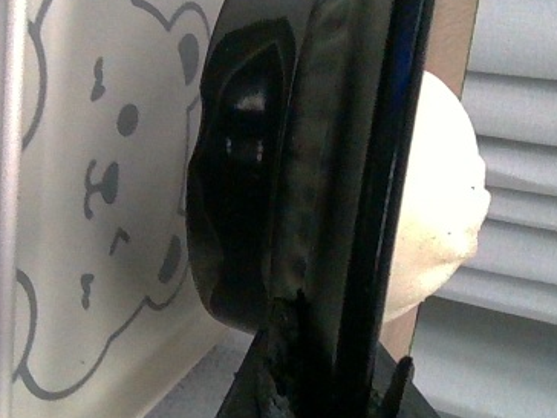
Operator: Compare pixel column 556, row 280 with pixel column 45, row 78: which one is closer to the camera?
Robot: Pixel column 45, row 78
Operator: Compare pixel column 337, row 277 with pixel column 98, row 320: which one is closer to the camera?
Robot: Pixel column 337, row 277
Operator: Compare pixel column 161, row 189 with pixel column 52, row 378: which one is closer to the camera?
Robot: Pixel column 52, row 378
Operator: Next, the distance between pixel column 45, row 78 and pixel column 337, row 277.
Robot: 0.081 meters
